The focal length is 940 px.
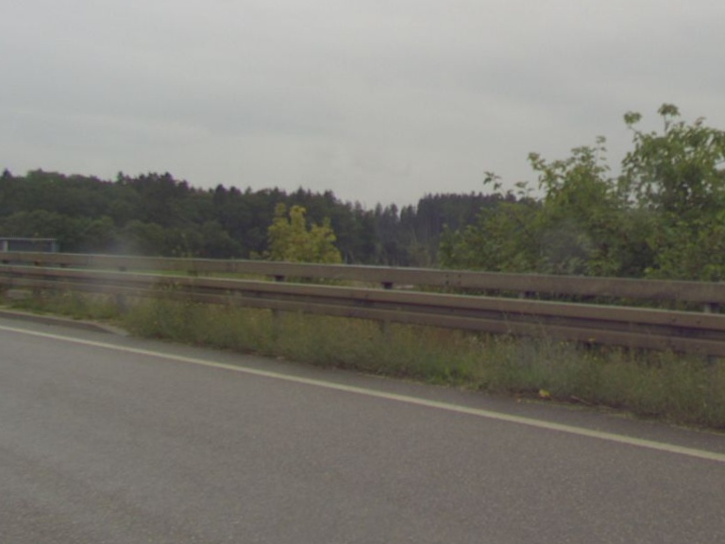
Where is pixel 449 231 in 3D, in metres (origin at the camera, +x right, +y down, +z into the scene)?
(1.32, -0.58, 14.06)

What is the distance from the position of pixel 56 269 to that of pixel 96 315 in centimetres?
165

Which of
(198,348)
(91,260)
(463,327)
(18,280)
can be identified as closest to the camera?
(463,327)

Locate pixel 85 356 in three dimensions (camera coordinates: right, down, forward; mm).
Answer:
(-2969, 880, 11391)

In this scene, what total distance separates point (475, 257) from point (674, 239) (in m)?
3.10

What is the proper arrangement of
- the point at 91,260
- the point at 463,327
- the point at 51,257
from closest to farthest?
the point at 463,327 < the point at 91,260 < the point at 51,257

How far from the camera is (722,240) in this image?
994 cm

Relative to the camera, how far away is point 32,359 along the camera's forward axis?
36.5ft

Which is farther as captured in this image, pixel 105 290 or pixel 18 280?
pixel 18 280

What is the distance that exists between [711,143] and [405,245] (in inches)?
182

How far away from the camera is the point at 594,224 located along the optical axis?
41.2 feet

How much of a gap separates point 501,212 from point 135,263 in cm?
529

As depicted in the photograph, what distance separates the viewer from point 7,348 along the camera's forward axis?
1214cm

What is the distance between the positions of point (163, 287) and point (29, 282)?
459 centimetres

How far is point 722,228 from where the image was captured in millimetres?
10380

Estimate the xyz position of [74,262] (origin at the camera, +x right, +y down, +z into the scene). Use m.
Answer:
(-4.33, -0.20, 15.82)

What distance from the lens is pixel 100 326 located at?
1357 cm

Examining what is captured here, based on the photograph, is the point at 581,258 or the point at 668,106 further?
the point at 581,258

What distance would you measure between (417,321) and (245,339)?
223 centimetres

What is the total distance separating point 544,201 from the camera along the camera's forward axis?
13.9m

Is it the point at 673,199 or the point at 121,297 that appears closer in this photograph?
the point at 673,199

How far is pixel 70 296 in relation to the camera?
49.1ft

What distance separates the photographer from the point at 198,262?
42.4 ft
